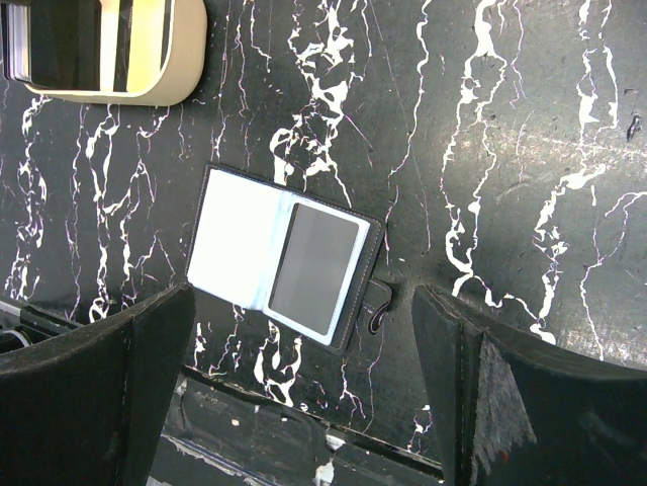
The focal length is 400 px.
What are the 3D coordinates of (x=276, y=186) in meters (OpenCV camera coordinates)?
(-0.036, -0.045, 0.302)

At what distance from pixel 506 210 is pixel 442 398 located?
0.16m

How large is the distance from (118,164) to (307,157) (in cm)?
20.0

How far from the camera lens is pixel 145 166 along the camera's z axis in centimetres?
36.0

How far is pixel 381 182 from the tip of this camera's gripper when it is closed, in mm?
145

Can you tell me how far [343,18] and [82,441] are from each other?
0.28 m

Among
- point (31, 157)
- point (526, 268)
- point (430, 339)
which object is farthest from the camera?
point (31, 157)

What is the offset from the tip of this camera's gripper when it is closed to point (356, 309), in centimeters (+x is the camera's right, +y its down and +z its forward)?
(3.1, 2.8, 13.3)

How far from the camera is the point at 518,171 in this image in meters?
0.24

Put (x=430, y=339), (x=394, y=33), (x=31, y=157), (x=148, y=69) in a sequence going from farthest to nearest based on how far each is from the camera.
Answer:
1. (x=31, y=157)
2. (x=148, y=69)
3. (x=394, y=33)
4. (x=430, y=339)

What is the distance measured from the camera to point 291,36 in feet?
0.95

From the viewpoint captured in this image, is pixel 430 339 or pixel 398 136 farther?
pixel 398 136

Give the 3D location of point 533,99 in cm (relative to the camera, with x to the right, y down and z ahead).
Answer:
(12.2, -8.6, 23.0)

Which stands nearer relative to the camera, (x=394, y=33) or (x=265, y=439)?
(x=394, y=33)

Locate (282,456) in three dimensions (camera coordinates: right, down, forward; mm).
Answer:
(-35, 173, 327)

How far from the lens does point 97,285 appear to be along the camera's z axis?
401mm

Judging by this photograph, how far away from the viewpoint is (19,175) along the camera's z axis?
1.445 ft

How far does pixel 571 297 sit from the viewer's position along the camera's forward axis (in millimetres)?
231

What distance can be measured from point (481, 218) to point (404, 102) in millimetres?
90

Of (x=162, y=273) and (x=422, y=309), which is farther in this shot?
(x=162, y=273)

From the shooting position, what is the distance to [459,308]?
0.11 metres

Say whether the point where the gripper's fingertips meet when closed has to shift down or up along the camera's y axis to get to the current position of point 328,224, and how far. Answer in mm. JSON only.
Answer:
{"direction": "up", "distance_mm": 33}

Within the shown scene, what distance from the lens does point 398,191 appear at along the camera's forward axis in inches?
10.53

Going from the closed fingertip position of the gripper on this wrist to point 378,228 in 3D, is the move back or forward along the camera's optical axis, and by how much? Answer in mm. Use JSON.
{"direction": "forward", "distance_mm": 124}

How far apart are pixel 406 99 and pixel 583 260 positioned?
0.14 metres

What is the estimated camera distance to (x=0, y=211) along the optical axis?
0.46 m

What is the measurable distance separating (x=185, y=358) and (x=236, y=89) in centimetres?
23.8
